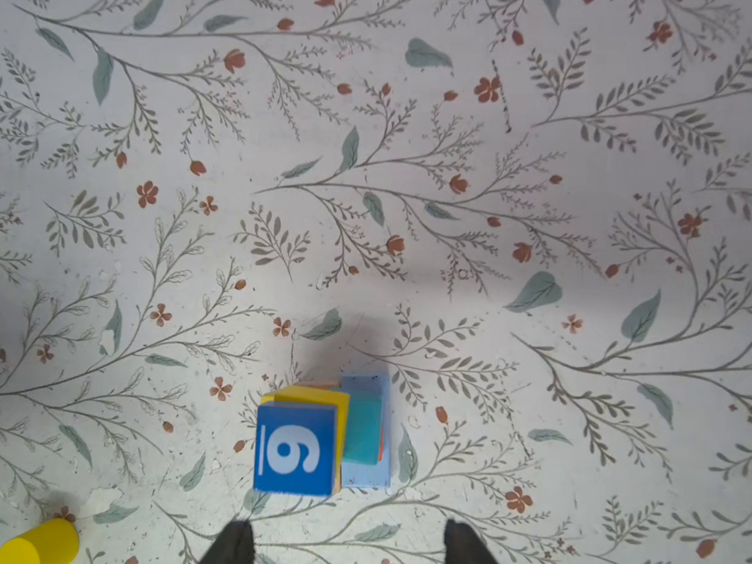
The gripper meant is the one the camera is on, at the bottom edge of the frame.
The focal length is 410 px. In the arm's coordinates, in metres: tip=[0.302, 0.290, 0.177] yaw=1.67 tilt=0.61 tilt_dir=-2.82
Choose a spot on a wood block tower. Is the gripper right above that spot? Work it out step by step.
Wood block tower: at (317, 442)
Going straight down, the gripper lands at: (376, 454)
Error right in the image ≈ -0.018 m
Error up in the image ≈ 0.013 m
Image right, in the arm's axes = (cos(yaw), sin(yaw)) = (cos(1.67), sin(1.67)) = (-0.099, 0.995)
Image up, in the arm's axes = (-sin(yaw), cos(yaw)) = (-0.995, -0.099)
Move = error right × image right + error up × image up = -0.018 × (-0.099, 0.995) + 0.013 × (-0.995, -0.099) = (-0.011, -0.019) m
Goal = tip + move = (0.302, 0.290) + (-0.011, -0.019) = (0.291, 0.271) m
Length of the move = √((-0.011)² + (-0.019)²) = 0.022 m
Lined up (within 0.02 m)? 0.022 ≥ 0.02, so no
